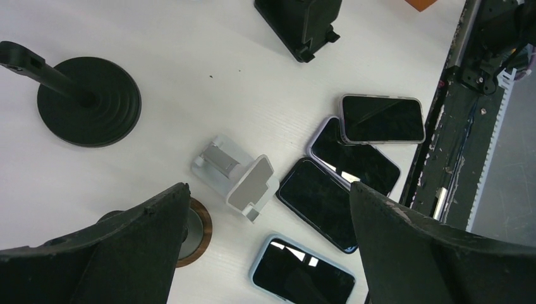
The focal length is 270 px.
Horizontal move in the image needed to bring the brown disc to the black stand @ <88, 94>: left.
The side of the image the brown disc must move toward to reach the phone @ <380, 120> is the right.
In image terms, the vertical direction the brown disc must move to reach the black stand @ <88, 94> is up.
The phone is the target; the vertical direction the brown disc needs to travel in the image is up.
